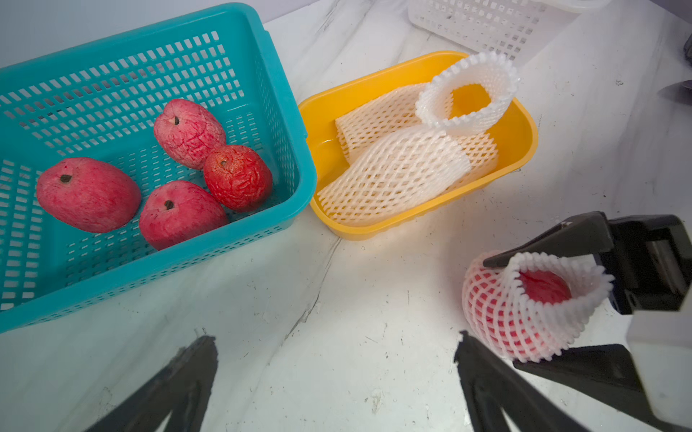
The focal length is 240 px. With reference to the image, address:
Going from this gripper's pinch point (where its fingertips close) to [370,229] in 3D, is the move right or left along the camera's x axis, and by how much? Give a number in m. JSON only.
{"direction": "right", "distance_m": 0.026}

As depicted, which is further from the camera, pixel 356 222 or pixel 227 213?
pixel 227 213

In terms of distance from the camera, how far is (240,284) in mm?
268

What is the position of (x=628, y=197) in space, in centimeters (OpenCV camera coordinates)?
(33.8, -1.7, 28.5)

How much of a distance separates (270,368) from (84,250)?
259 mm

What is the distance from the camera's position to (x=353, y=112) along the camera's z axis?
286 mm

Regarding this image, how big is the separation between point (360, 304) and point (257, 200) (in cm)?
15.3

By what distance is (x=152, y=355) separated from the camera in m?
0.246

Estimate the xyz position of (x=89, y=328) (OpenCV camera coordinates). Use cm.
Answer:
(-26.7, 11.6, 25.8)

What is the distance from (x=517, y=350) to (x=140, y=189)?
430 millimetres

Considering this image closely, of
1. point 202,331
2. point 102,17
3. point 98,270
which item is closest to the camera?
point 202,331

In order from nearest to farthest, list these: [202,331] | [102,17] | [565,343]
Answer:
[565,343] < [202,331] < [102,17]

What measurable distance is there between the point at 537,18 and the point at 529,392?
390mm

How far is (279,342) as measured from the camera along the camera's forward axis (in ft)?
0.804

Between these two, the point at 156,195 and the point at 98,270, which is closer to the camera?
the point at 156,195

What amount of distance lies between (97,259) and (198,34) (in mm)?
271

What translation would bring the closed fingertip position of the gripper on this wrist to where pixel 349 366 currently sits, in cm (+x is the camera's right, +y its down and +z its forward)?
(0.8, 8.9, 14.0)

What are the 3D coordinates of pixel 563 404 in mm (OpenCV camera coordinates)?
(200, 160, 217)

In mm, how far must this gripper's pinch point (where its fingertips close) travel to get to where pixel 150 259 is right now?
157

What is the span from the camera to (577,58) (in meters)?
0.367

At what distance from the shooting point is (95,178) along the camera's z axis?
246mm

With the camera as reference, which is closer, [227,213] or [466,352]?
[466,352]

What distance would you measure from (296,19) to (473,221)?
1.396 ft

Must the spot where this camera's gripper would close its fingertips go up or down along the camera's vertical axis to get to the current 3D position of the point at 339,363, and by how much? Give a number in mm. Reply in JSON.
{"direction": "down", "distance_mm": 87}

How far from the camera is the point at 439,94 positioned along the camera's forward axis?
169mm

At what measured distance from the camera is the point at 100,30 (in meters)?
0.353

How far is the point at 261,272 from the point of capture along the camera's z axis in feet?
0.890
